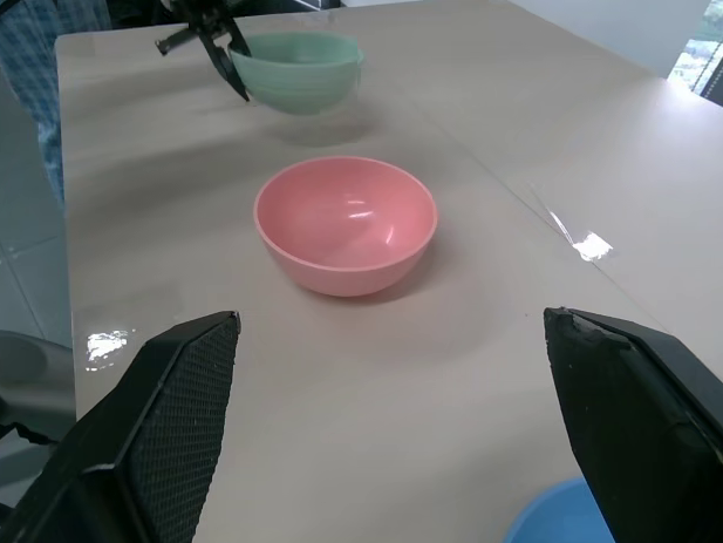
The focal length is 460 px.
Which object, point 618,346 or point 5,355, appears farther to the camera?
point 5,355

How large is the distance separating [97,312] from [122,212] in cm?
11.0

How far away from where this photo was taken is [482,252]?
0.39 m

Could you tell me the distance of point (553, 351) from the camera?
0.10 meters

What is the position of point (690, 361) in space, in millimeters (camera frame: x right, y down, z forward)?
(49, 14, 69)

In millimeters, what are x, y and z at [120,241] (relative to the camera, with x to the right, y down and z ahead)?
(-200, -25, 373)

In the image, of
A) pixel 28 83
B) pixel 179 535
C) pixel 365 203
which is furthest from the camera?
pixel 28 83

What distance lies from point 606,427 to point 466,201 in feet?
1.25

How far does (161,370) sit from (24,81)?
3.500 ft

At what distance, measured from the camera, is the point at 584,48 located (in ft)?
2.51

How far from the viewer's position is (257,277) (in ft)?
1.17

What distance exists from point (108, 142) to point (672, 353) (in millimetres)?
526

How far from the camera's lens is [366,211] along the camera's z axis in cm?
39.0

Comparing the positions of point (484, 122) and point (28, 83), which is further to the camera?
point (28, 83)

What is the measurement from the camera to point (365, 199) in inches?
15.16

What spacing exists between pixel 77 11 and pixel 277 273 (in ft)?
2.66

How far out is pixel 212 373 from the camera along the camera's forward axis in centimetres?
8.3

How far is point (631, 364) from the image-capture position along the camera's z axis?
7.0cm

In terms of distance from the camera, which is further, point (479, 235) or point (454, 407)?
point (479, 235)

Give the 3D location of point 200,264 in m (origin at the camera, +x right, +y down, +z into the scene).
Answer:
(-0.127, -0.006, 0.361)

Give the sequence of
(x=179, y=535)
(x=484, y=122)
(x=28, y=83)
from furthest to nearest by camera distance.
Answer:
(x=28, y=83) → (x=484, y=122) → (x=179, y=535)

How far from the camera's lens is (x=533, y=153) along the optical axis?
0.51 meters

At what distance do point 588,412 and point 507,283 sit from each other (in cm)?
30.0
